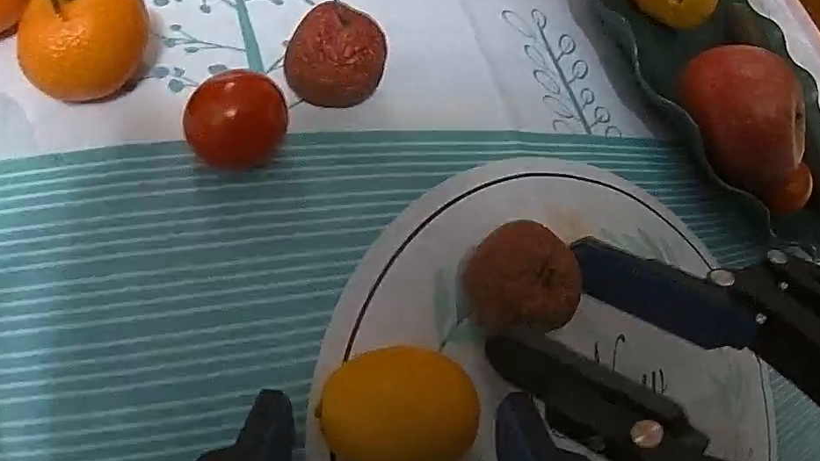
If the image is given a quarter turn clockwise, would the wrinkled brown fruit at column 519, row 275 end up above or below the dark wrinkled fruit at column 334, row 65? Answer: Below
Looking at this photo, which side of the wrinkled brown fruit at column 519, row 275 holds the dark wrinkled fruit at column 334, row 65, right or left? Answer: Left
